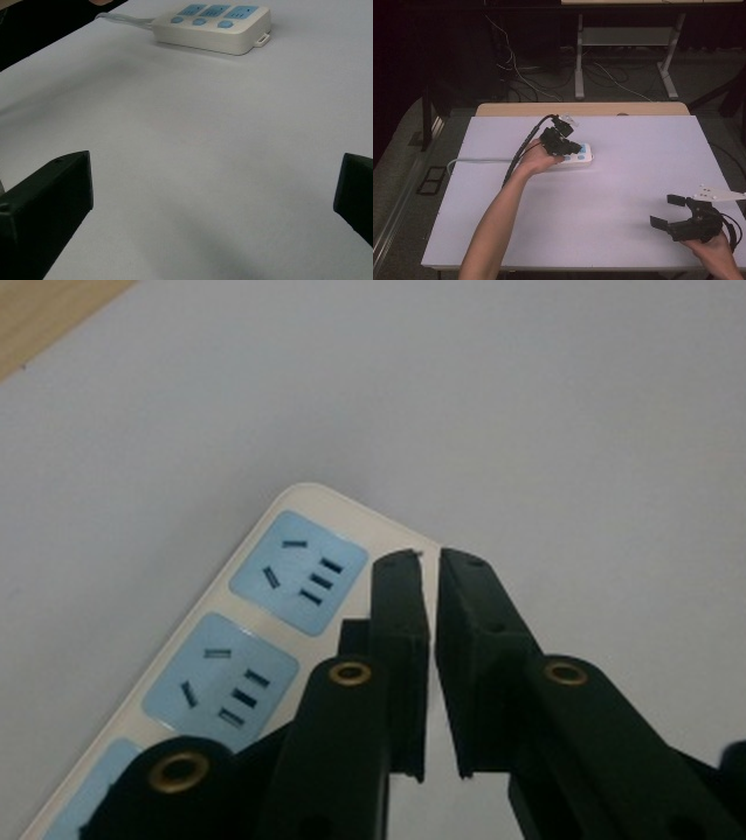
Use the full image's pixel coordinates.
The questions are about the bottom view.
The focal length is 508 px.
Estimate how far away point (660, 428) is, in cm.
23.7
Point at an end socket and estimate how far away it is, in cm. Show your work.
Location: (299, 570)
Opposite edges: (258, 546), (344, 597)
Apparent span = sqrt((344 - 258)^2 + (597 - 546)^2) = 100 px
Actual span ≈ 3.3 cm
Depth = focal length * actual span / apparent span = 508 * 3.3 / 100 = 16.8 cm
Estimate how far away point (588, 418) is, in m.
0.24
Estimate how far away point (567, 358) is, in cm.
25.2
